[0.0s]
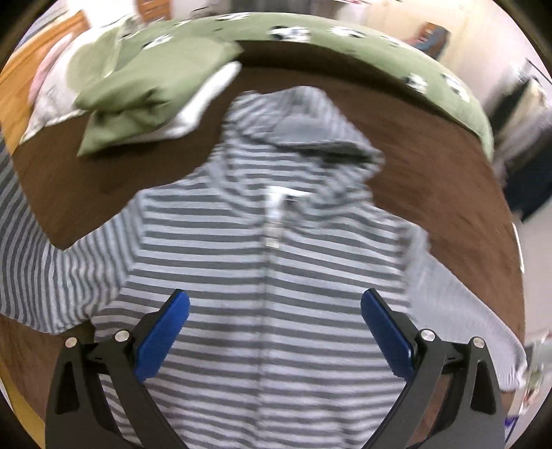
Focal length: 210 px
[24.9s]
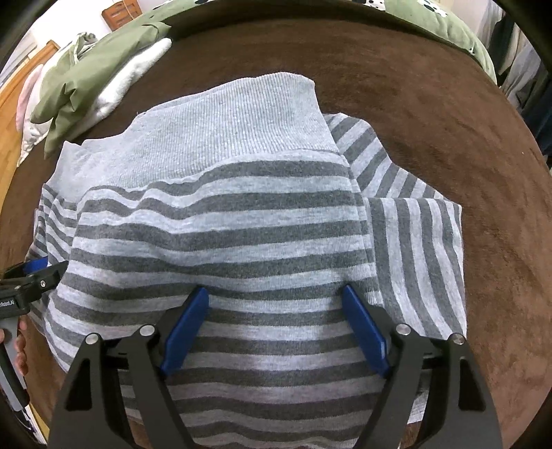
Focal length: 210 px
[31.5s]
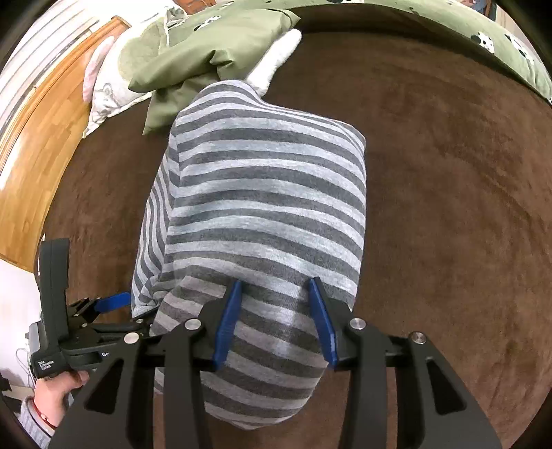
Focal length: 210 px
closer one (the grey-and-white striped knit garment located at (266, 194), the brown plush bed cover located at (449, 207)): The grey-and-white striped knit garment
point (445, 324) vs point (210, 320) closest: Point (210, 320)
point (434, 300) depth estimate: 15.3 cm
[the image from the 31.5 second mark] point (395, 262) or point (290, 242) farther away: Point (395, 262)
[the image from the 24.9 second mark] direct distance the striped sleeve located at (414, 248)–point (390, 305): 4.2 cm
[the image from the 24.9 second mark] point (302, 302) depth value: 10.3 cm
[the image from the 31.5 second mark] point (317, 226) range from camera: 11.6 cm
